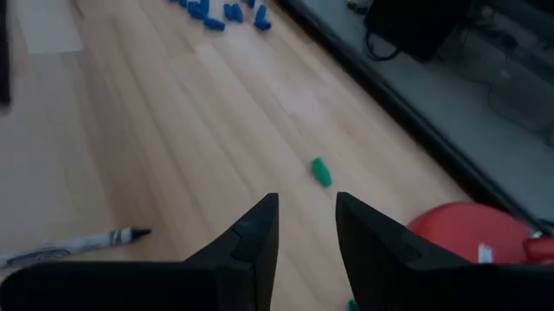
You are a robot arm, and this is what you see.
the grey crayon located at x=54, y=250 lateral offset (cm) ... 14.0 to the left
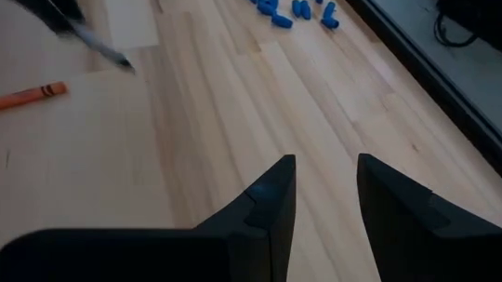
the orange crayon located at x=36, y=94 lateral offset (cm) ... 21.2 to the left
